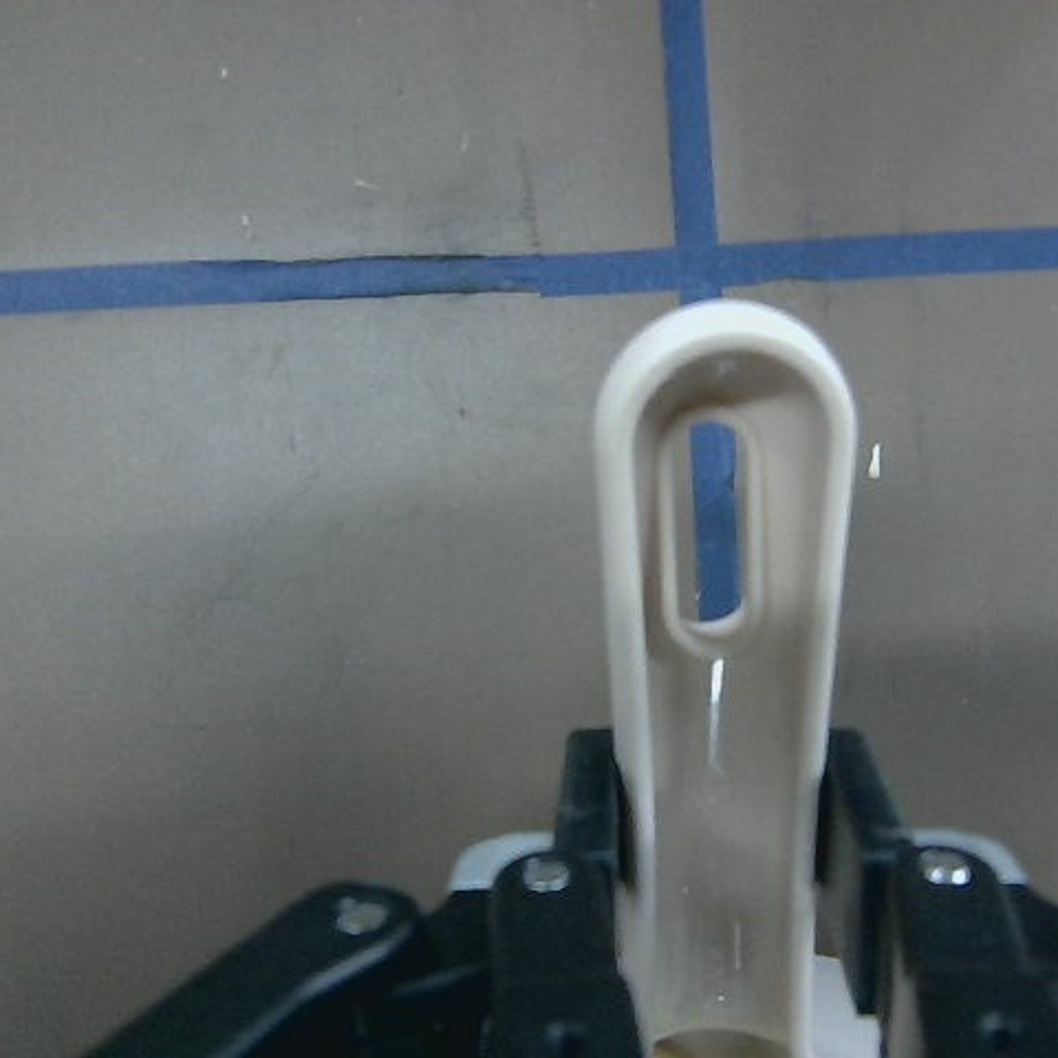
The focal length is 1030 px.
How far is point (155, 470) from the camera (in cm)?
24.1
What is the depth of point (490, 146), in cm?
24.0
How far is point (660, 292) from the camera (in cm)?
24.2
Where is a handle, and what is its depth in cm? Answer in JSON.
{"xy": [719, 699], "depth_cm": 15.2}
